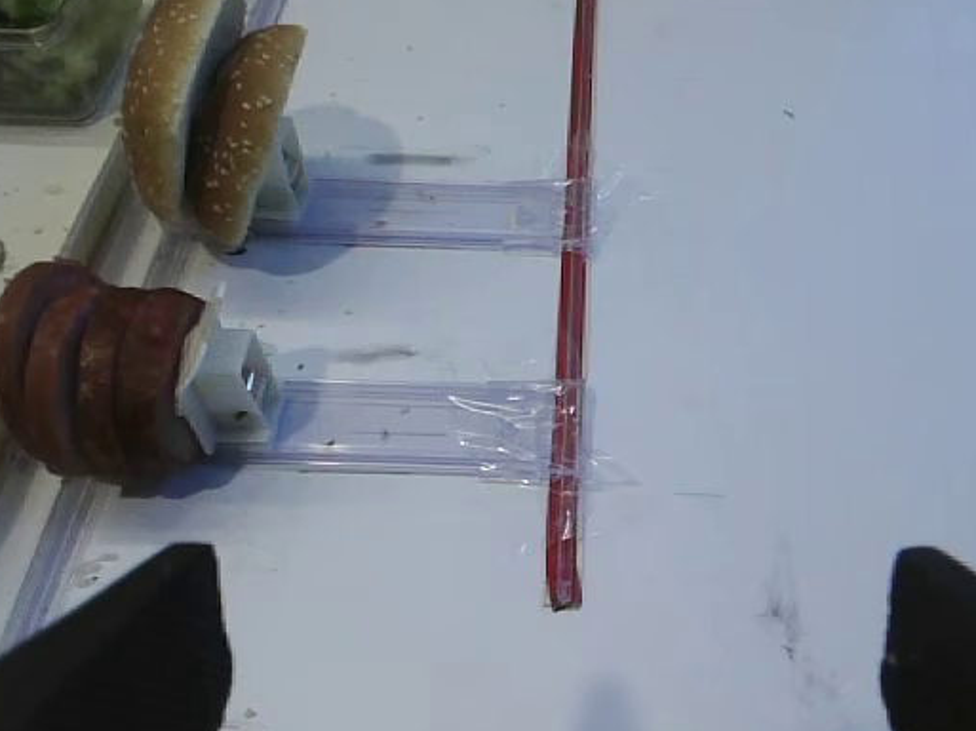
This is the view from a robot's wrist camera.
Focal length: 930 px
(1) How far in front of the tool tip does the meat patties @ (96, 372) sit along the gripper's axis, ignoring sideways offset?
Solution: 0.162 metres
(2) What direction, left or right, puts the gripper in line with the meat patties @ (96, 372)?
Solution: left
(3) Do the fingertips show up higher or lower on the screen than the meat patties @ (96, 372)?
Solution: lower
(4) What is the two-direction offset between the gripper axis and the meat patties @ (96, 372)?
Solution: left by 0.137 metres, then down by 0.033 metres
